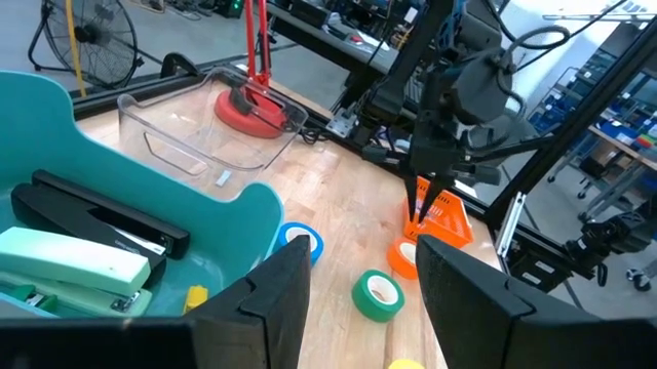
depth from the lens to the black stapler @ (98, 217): 316 mm
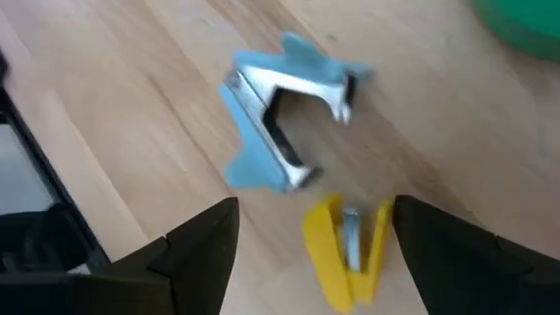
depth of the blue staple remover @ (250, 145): 109 mm
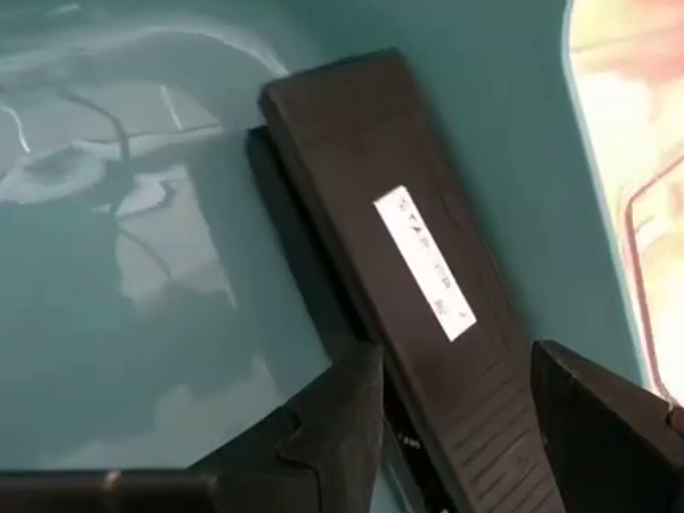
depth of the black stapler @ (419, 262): 121 mm
